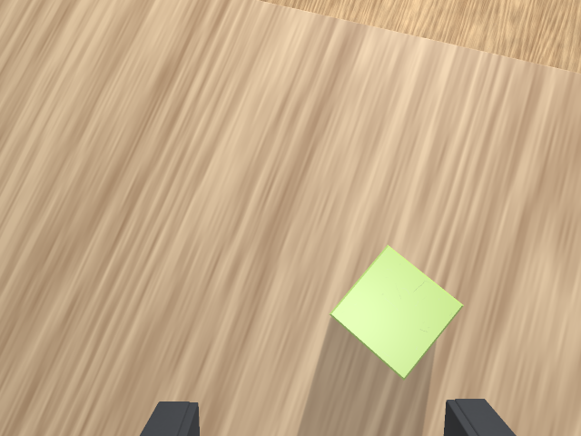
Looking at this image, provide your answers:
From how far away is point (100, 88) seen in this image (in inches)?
10.59

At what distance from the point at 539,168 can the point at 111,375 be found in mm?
256

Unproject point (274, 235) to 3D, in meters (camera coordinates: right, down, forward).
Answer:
(-0.009, 0.010, 0.233)

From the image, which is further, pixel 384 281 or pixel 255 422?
pixel 255 422

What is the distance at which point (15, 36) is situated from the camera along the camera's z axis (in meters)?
0.287

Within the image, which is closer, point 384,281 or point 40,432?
point 384,281

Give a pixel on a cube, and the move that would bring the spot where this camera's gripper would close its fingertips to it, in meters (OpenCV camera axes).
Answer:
(396, 312), offset (0.036, -0.017, 0.060)

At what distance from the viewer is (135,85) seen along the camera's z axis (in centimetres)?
26.6

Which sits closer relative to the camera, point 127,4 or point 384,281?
point 384,281

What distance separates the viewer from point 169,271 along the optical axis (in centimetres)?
23.4

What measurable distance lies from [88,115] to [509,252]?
26.0 centimetres

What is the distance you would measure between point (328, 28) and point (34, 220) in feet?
0.703

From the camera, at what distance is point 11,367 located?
23.1 cm

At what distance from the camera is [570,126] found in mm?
229

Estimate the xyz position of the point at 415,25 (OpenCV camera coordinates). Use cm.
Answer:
(31.7, -48.8, 106.1)

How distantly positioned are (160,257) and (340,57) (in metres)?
0.160

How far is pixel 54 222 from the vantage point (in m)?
0.250

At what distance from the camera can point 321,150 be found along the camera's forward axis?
24.2 centimetres
